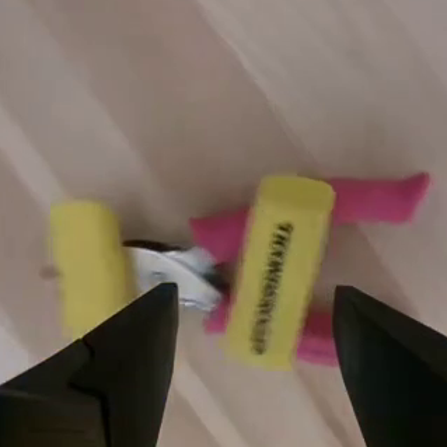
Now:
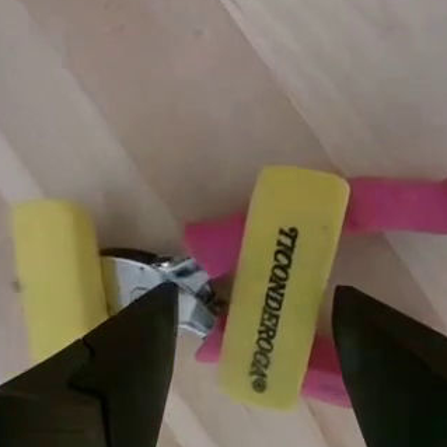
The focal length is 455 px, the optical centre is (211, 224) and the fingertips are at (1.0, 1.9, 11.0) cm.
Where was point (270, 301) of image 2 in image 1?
[269, 281]
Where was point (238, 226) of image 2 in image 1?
[240, 221]
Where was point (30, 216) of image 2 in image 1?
[64, 216]
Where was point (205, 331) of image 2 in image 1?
[211, 307]
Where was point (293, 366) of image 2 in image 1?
[287, 334]
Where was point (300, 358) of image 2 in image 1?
[294, 327]
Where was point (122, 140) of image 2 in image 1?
[136, 146]
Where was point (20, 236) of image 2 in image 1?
[56, 233]
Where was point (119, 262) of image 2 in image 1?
[139, 252]
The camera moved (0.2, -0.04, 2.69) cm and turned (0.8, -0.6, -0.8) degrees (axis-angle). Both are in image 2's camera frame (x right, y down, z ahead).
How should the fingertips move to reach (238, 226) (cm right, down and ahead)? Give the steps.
In image 1: (240, 221)
Lens distortion: small
Without the rotation = (240, 221) rotated by (-0.8, 0.6, 0.8) degrees = (245, 228)
Disparity in x = 245 − 238 = 7 px, too small to triangulate
Depth ≈ 12.4 cm
Right of the camera = (x − centre x) × depth / focal length = (238 − 211) × 12.4 / 455 = 0.7 cm
Down from the camera = (y − centre y) × depth / focal length = (226 − 224) × 12.4 / 455 = 0.1 cm
Offset = (right, down, depth) − fingertips = (0.7, 0.1, 12.4) − (1.0, 1.9, 11.0) = (-0.3, -1.8, 1.4) cm
Between the fingers? no
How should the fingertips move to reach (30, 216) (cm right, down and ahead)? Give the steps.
In image 1: (64, 216)
Lens distortion: small
Without the rotation = (64, 216) rotated by (-0.8, 0.6, 0.8) degrees = (69, 220)
Disparity in x = 69 − 30 = 39 px
Pixels from centre = 69 − 211 = -142 px
Depth = (focal length × move right − pixels from centre × move ahead) / disparity = (455 × 0.2 − (-142) × 2.69) / 39 = (91 − (-381.98)) / 39 = 472.98 / 39 = 12.1 cm
Right of the camera = (x − centre x) × depth / focal length = (30 − 211) × 12.1 / 455 = -4.8 cm
Down from the camera = (y − centre y) × depth / focal length = (216 − 224) × 12.1 / 455 = -0.2 cm
Offset = (right, down, depth) − fingertips = (-4.8, -0.2, 12.1) − (1.0, 1.9, 11.0) = (-5.8, -2.1, 1.1) cm
Between the fingers? no
